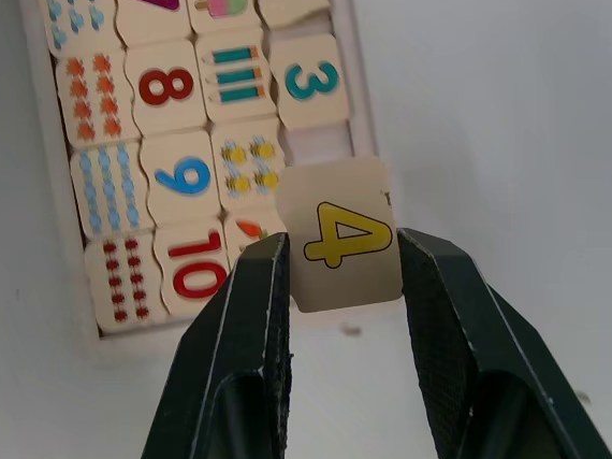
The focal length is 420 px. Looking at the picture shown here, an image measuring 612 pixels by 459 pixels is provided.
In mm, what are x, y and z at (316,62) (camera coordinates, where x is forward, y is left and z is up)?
(169, -4, 67)

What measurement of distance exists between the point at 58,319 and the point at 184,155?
0.08 metres

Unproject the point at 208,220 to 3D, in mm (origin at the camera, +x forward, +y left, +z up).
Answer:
(169, 39, 3)

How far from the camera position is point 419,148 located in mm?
176

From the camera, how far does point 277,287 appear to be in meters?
0.08

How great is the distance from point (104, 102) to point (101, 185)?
0.03 metres

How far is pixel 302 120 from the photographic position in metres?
0.17

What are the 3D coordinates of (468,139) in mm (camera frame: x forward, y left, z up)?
(178, -69, 38)

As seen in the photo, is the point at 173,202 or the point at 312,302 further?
the point at 173,202

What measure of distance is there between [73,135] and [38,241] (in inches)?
1.77

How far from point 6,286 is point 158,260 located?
0.06 m

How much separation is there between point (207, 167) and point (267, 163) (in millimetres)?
24

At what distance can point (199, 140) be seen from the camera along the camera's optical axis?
0.550 feet

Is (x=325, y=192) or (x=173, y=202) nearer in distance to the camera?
(x=325, y=192)

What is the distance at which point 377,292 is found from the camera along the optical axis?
0.10 meters

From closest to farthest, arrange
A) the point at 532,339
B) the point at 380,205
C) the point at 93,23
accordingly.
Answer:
the point at 532,339 → the point at 380,205 → the point at 93,23

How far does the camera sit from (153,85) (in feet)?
0.54

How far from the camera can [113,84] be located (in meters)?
0.16

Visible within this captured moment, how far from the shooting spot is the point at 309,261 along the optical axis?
0.10 meters

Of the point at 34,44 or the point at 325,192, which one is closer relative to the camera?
the point at 325,192

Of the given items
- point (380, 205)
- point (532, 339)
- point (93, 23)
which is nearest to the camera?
point (532, 339)

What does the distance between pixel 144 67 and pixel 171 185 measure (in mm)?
48

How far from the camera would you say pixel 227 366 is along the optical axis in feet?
0.20
